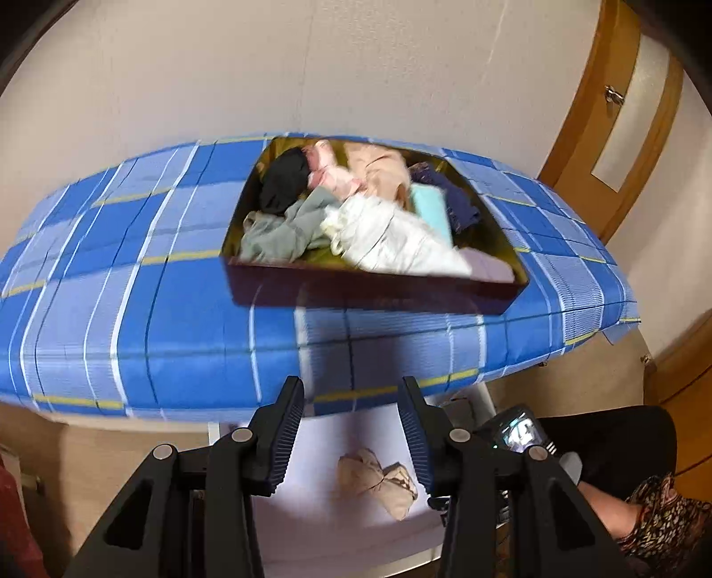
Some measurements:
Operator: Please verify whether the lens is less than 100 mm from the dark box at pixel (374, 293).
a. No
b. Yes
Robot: a
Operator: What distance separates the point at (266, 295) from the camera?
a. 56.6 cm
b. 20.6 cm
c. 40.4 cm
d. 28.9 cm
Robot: b
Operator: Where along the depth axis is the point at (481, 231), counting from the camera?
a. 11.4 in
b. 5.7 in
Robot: a
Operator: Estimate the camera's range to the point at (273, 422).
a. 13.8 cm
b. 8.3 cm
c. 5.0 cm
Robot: b
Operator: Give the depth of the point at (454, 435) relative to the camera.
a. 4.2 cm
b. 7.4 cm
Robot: b
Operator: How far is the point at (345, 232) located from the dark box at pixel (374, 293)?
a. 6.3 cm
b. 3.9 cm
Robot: a
